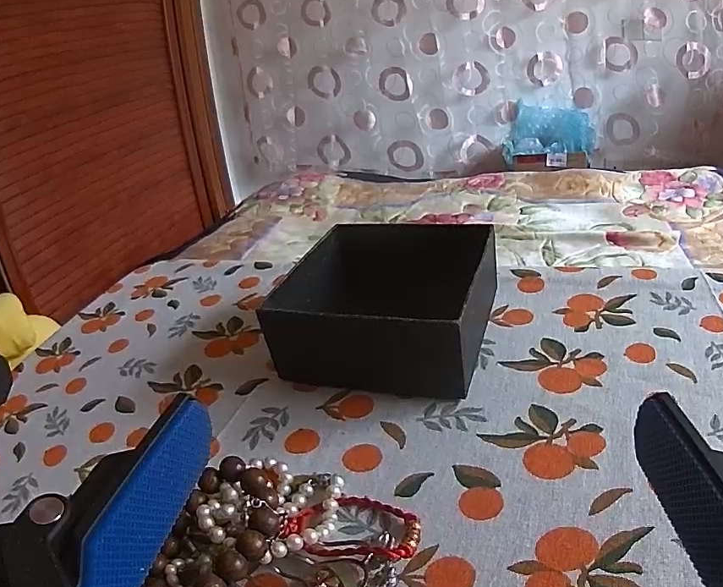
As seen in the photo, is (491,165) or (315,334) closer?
(315,334)

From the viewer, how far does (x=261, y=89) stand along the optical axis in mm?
2253

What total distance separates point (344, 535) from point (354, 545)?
0.057 ft

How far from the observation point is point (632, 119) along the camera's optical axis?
1839 millimetres

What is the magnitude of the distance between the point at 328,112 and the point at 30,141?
5.037 feet

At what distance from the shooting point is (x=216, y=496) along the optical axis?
0.234 m

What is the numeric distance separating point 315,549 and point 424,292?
0.771ft

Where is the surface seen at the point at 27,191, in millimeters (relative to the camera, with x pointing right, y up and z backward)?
(-687, 189, -888)

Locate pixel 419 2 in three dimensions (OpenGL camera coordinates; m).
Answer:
(0.213, 1.183, -1.880)

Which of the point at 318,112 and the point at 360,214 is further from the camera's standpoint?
the point at 318,112

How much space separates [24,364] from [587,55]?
6.940 ft

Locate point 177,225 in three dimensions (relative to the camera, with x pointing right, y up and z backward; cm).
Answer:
(-51.8, 18.1, -138.6)

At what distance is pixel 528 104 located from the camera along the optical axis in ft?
6.517

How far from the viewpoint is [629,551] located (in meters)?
0.188

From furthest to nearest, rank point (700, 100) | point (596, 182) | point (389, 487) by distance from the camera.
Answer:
point (700, 100)
point (596, 182)
point (389, 487)

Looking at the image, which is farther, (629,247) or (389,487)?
(629,247)

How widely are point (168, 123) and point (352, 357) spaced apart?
4.071 feet

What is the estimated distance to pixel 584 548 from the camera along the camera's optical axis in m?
0.197

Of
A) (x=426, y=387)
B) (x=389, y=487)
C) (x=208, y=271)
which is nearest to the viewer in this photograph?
(x=389, y=487)

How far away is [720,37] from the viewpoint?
1.530 m

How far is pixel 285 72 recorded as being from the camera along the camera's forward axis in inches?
86.00

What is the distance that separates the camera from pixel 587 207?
1.239 metres

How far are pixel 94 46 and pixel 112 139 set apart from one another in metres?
0.233
